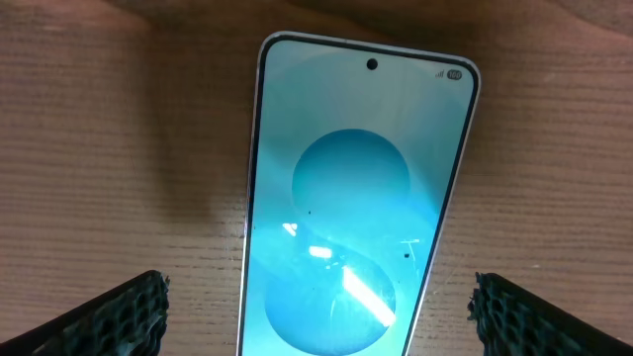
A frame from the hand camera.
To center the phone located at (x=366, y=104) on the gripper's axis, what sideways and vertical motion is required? right: 0.6 in, then up: 1.9 in
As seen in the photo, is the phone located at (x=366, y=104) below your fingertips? no
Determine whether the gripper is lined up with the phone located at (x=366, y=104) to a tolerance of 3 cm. no
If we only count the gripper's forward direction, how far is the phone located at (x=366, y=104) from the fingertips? 1.2 in
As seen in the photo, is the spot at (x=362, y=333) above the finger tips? no
